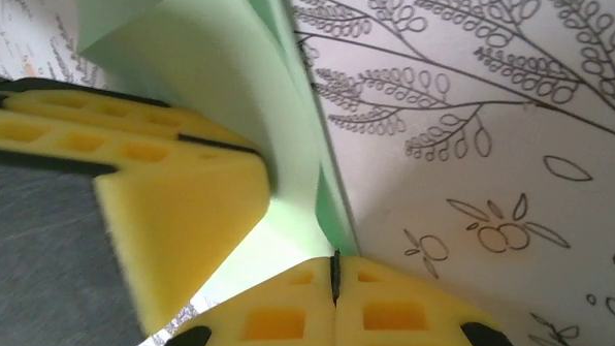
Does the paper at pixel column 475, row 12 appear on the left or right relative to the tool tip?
Right.
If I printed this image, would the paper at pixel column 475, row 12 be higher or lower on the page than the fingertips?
Higher.
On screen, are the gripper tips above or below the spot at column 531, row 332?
Above.
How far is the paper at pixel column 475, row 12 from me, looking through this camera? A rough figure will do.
0.06 meters.
